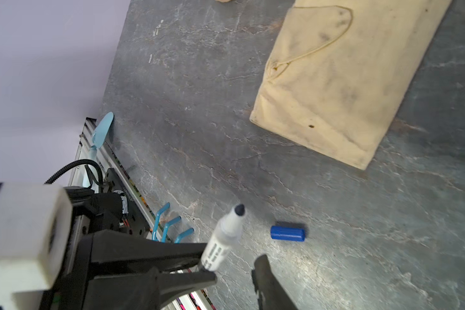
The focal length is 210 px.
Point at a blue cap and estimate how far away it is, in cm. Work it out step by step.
Position in the image: (280, 233)
Endpoints: (270, 232), (304, 235)
Apparent size = √((304 - 270)² + (235 - 232)²) = 34 px
Actual size ≈ 3.5 cm
Depth = focal length · actual size / apparent size = 210 · 3.5 / 34 = 21.6 cm
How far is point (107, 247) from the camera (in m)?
0.15
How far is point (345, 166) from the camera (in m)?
0.21
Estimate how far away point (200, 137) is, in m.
0.34
